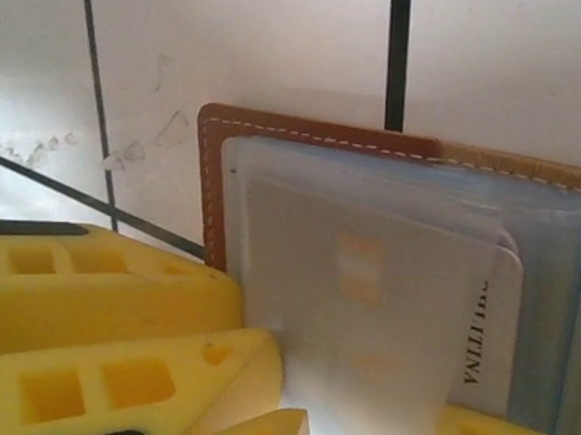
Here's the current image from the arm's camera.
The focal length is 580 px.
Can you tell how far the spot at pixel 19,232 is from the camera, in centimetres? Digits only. 12.2
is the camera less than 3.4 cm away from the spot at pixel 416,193 No.
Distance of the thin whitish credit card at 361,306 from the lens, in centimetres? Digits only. 9.3
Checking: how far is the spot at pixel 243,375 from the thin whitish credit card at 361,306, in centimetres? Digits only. 2.3
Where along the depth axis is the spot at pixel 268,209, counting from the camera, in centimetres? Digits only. 10.7
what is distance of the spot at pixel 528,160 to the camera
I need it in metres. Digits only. 0.081
